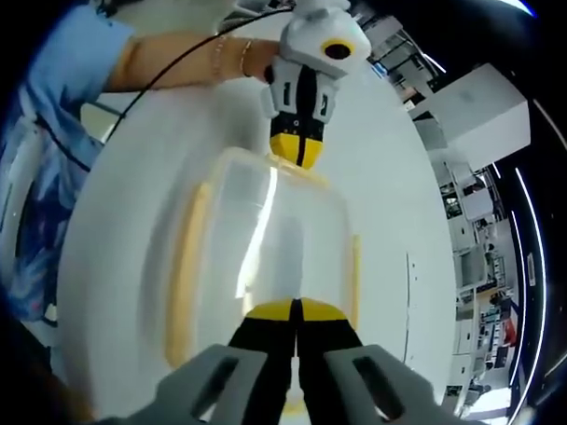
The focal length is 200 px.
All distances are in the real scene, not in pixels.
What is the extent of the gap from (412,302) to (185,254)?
0.456 meters

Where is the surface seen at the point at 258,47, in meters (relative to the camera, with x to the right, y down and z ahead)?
(-0.033, -0.198, 0.171)

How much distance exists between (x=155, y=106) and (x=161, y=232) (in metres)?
0.168

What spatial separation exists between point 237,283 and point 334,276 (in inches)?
5.28

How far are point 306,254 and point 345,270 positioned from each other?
7.3cm

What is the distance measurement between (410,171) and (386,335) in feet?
1.838

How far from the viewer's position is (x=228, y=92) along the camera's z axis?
258 mm

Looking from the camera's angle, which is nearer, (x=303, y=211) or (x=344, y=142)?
(x=303, y=211)

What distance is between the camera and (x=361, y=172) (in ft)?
1.223

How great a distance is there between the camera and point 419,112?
231.3cm

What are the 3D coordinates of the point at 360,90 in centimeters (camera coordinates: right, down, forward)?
(28.8, -47.1, 60.7)

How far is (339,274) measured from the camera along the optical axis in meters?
0.257

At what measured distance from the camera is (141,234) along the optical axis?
0.149m

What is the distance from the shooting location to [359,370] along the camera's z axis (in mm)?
46

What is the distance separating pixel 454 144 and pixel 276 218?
2.910 m

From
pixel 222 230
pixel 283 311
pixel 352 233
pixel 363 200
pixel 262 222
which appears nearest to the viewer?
pixel 283 311

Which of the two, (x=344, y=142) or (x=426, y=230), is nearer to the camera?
(x=344, y=142)

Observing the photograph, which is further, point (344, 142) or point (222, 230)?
point (344, 142)

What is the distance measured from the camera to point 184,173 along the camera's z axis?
19.0 cm

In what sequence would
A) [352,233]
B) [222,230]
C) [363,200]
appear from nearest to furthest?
[222,230]
[352,233]
[363,200]

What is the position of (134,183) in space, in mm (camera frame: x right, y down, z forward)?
(-153, -30, 157)

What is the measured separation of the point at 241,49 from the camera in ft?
0.594

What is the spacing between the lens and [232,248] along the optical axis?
19.4 cm
